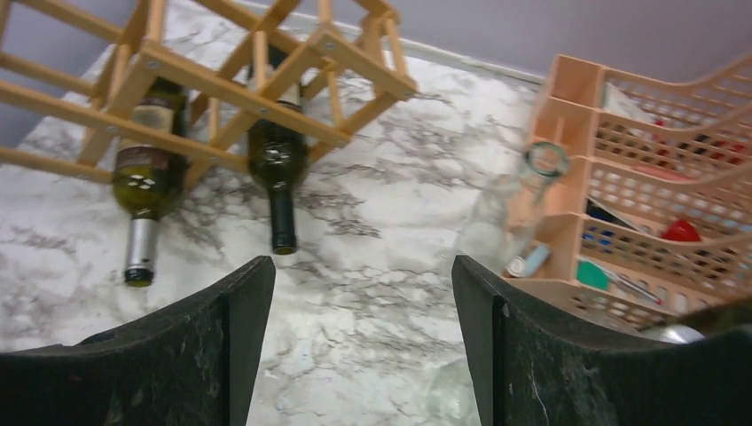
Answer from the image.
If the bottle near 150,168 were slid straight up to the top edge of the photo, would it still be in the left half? yes
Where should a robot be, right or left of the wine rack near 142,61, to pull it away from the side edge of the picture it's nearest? right
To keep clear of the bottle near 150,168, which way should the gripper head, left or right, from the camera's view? right
